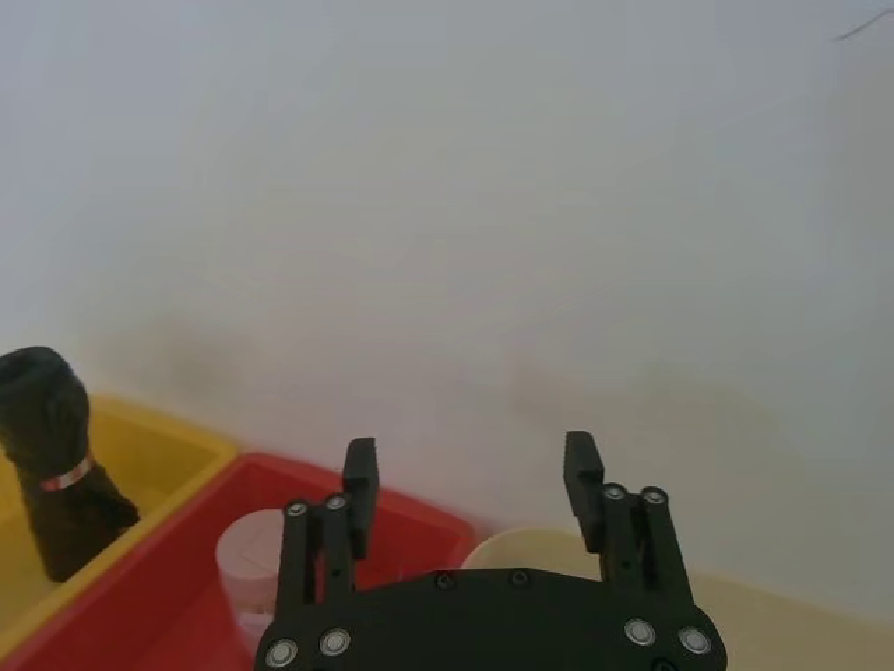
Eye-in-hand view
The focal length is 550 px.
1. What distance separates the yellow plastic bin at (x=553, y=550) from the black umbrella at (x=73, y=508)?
298 millimetres
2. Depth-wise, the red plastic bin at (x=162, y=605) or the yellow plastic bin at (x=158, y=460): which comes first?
the red plastic bin
